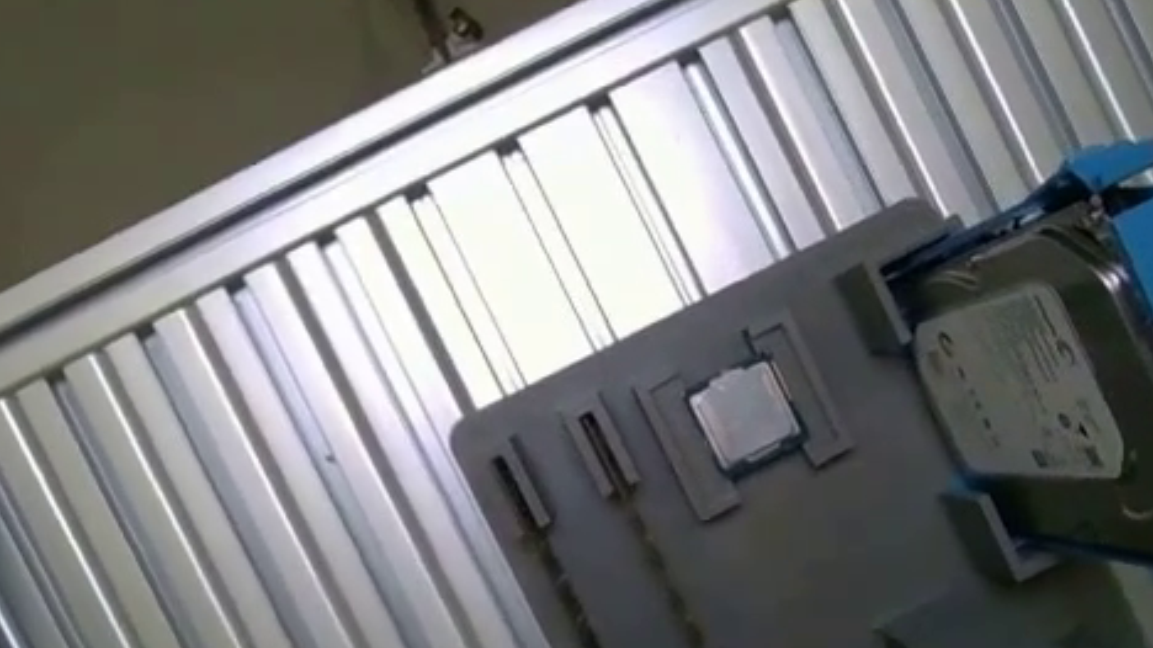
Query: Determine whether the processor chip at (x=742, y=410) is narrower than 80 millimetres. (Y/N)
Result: Y
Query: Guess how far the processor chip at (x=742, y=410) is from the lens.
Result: 0.360 metres
